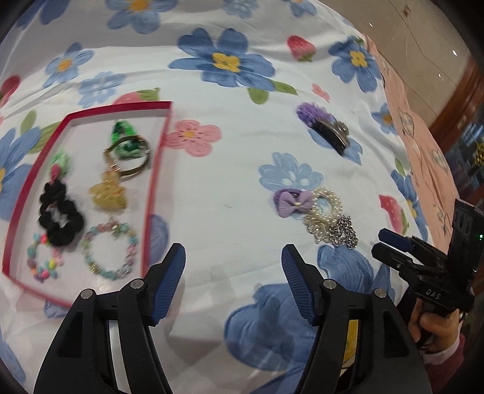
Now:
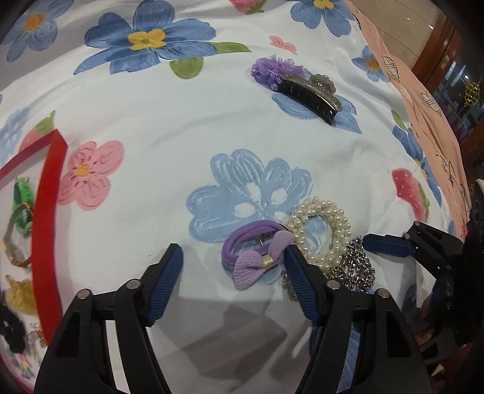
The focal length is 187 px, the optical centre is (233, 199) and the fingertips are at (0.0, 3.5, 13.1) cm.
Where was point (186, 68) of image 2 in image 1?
[257, 96]
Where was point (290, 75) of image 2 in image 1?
[322, 118]
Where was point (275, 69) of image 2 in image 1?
[312, 112]
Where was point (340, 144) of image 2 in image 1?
[345, 167]
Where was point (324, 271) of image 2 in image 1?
[326, 223]
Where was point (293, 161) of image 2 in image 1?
[314, 168]
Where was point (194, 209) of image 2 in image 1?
[262, 173]
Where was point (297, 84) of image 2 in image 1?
[325, 125]
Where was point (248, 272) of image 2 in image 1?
[287, 205]
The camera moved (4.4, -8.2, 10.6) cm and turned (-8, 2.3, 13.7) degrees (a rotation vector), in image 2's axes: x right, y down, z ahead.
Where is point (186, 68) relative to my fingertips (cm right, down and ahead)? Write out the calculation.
Match in image 1: (257, 96)
Lens distortion: too large to triangulate
Estimated depth ≈ 20.7 cm
Right of the camera ≈ -6.5 cm
Down from the camera ≈ -18.1 cm
From the fingertips = (right, down, depth) - fingertips = (-6.5, -18.1, 20.7) - (0.0, 3.5, 13.1) = (-6.5, -21.6, 7.6) cm
If I closed now, would that point be between the fingertips? no
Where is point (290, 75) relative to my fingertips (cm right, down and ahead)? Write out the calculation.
Match in image 1: (322, 118)
Lens distortion: too large to triangulate
Estimated depth ≈ 21.2 cm
Right of the camera ≈ 8.1 cm
Down from the camera ≈ -17.5 cm
From the fingertips = (right, down, depth) - fingertips = (8.1, -17.5, 21.2) - (0.0, 3.5, 13.1) = (8.1, -21.0, 8.1) cm
If I closed now, would that point be between the fingertips? no
